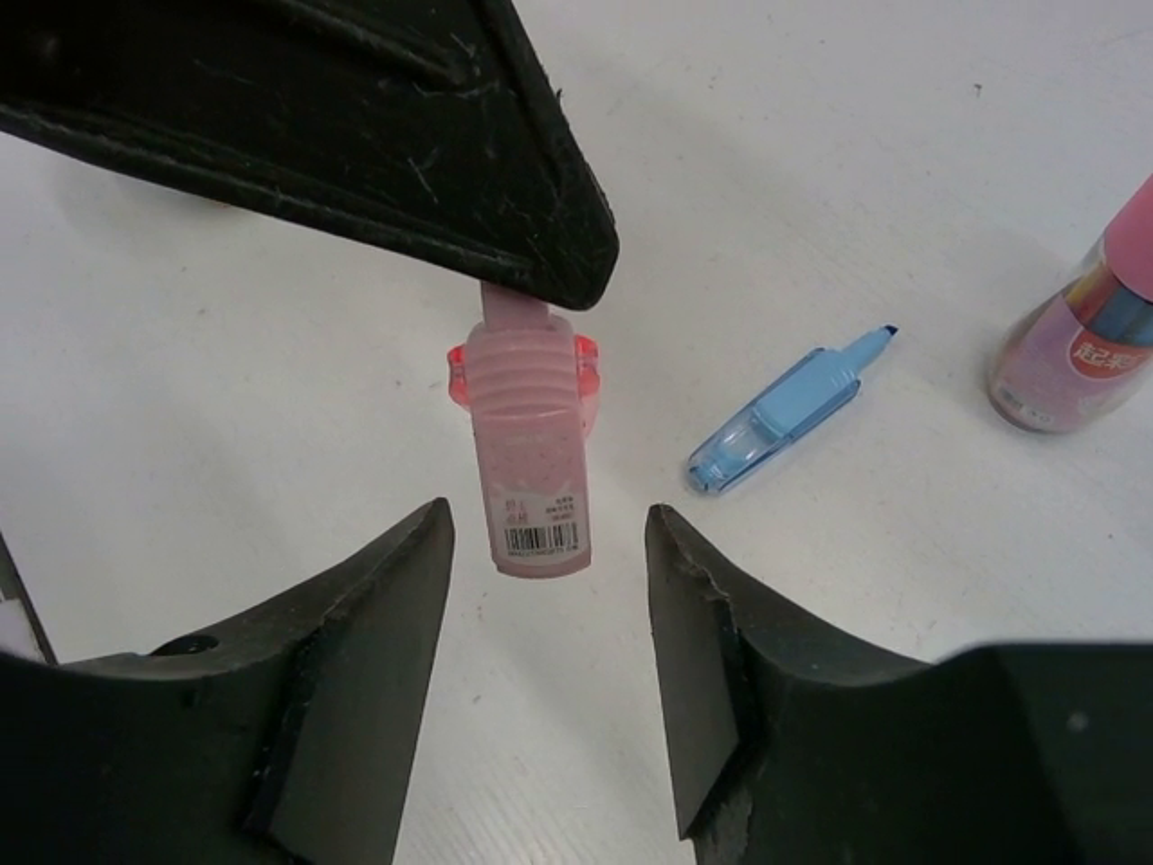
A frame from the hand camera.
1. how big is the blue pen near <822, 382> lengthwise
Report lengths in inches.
Somewhere around 4.6 inches.
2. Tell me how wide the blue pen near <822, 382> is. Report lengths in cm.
roughly 2.5 centimeters
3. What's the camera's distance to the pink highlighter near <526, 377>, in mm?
118 millimeters or so.
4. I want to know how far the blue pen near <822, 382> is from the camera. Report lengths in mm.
About 301 millimeters from the camera.
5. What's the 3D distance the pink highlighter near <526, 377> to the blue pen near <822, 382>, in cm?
That's roughly 21.6 centimeters.
